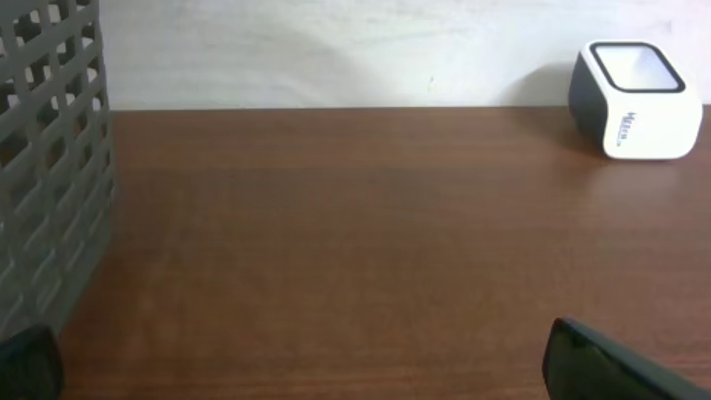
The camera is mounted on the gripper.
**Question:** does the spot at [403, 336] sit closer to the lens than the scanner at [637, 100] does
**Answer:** yes

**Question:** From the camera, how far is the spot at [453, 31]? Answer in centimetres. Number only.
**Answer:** 58.7

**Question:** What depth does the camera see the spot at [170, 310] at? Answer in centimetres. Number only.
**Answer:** 32.8

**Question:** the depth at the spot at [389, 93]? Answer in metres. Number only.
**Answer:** 0.623

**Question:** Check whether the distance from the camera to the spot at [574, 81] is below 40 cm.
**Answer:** no

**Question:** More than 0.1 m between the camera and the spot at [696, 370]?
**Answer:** yes

